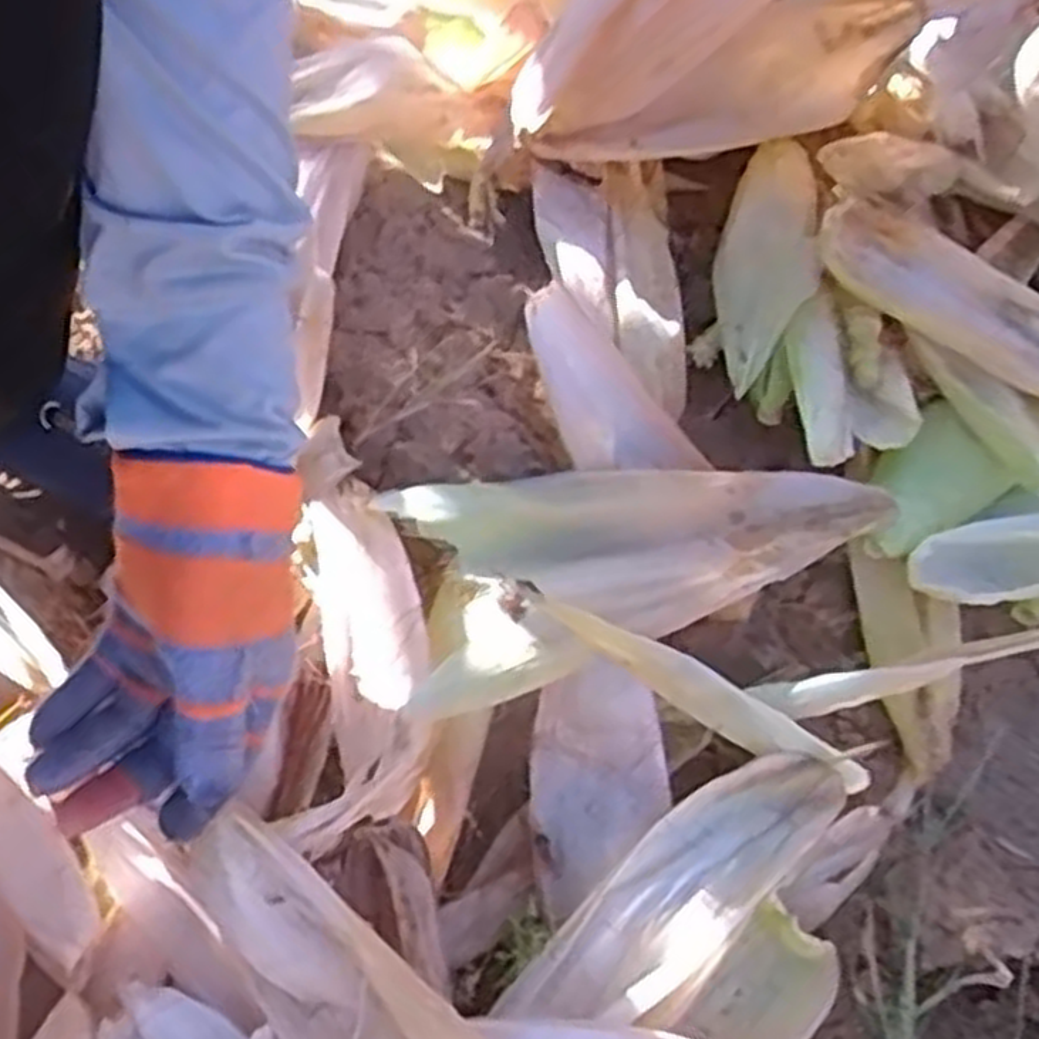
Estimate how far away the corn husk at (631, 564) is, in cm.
51.7
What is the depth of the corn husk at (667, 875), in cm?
48.2
